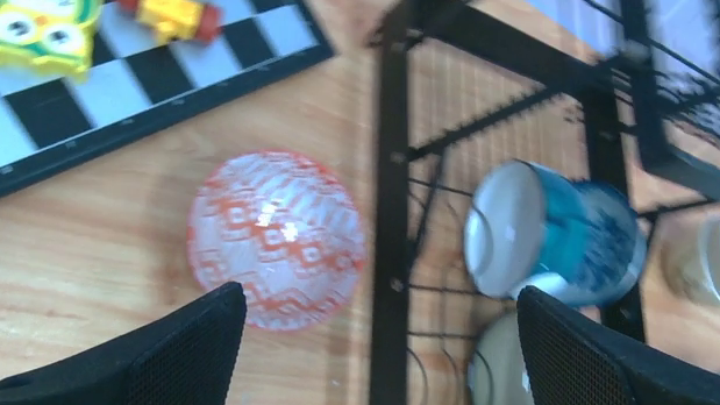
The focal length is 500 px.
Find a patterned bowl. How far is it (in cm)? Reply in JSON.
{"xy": [275, 220], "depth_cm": 32.7}
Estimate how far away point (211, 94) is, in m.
0.349
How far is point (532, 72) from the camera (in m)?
0.510
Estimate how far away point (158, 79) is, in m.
0.331
